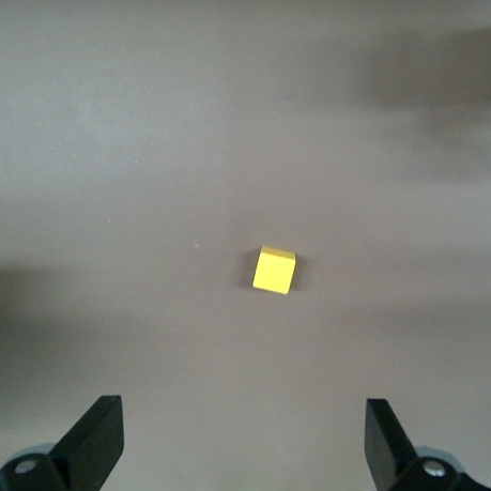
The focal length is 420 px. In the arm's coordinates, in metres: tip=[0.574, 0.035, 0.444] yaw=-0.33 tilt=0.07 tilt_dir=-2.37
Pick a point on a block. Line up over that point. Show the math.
Block: at (276, 264)
Spot straight below the gripper: (275, 243)
Offset right in the image ≈ 0.003 m
Offset up in the image ≈ -0.022 m
Image right, in the arm's axes = (cos(yaw), sin(yaw)) = (cos(-0.33), sin(-0.33)) = (0.946, -0.324)
Image up, in the arm's axes = (-sin(yaw), cos(yaw)) = (0.324, 0.946)
Move = offset right · image right + offset up · image up = 0.003 · (0.946, -0.324) + (-0.022) · (0.324, 0.946) = (-0.004, -0.022) m
New position = tip + move = (0.574, 0.035) + (-0.004, -0.022) = (0.570, 0.013) m
Length of the move = √((-0.004)² + (-0.022)²) = 0.022 m
Lined up before moving (within 0.02 m)? 0.022 ≥ 0.02, so no
